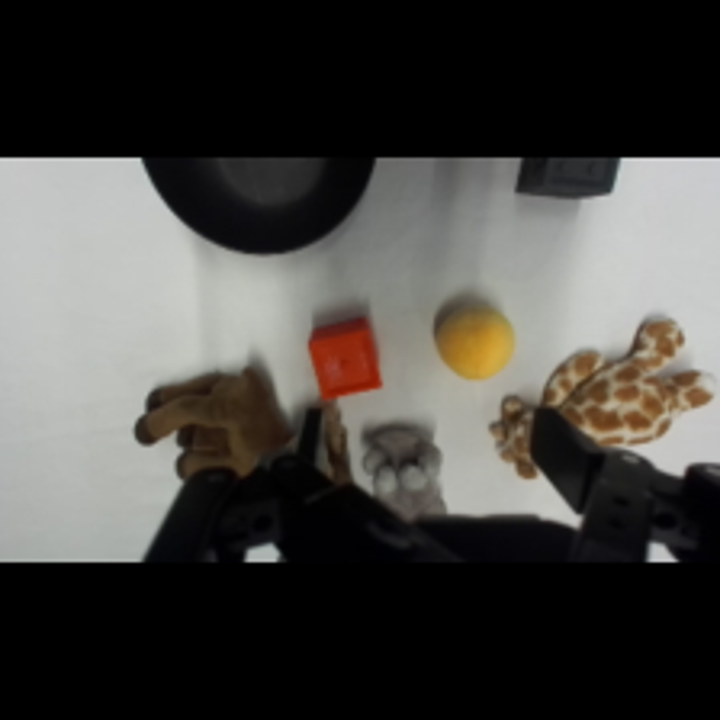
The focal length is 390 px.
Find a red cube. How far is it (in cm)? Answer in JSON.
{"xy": [345, 355], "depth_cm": 34.5}
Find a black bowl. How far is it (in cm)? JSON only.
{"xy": [258, 200], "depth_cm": 35.2}
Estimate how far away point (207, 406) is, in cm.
36.8
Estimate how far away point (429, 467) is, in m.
0.368
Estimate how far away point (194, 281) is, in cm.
37.4
